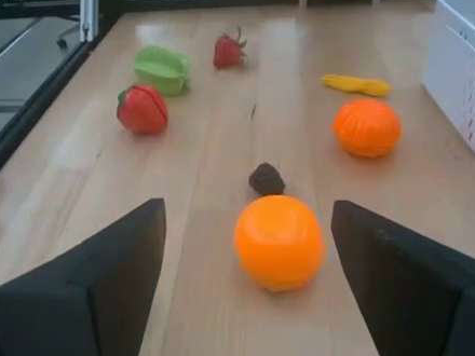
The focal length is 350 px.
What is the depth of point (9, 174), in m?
0.316
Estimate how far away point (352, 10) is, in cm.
51.1
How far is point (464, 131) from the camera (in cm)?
28.8
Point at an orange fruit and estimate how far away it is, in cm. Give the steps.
Location: (277, 234)
Endpoints: (267, 197), (290, 289)
Apparent size = √((290 - 267)² + (289 - 197)²) = 95 px
True size ≈ 5.3 cm
Depth = focal length × true size / apparent size = 350 × 5.3 / 95 = 19.5 cm
